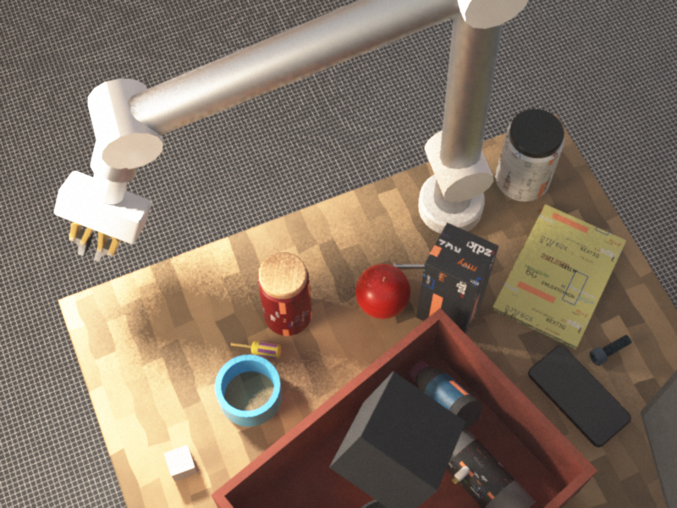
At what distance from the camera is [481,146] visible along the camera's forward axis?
4.761 ft

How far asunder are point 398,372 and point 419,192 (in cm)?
31.8

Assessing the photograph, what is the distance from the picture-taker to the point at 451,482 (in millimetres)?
1450

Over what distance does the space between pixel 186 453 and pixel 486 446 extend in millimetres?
423

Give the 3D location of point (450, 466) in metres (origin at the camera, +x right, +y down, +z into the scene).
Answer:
(0.154, 0.291, 1.416)

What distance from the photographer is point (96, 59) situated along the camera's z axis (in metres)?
2.837

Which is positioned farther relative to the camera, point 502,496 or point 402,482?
point 502,496

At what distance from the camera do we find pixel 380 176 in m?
2.671

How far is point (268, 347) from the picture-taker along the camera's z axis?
4.987 feet

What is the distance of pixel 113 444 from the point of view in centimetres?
147.9

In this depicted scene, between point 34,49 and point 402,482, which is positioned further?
point 34,49

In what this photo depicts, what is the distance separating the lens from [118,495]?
7.596ft

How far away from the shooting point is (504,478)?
139.5 centimetres

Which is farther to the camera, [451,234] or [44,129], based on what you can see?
[44,129]

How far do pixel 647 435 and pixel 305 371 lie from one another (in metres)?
0.489

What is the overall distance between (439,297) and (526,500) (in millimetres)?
299

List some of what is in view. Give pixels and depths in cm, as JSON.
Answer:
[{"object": "jar", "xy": [530, 154], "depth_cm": 152.4}]

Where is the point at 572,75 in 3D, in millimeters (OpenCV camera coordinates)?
(634, -483, 2805)
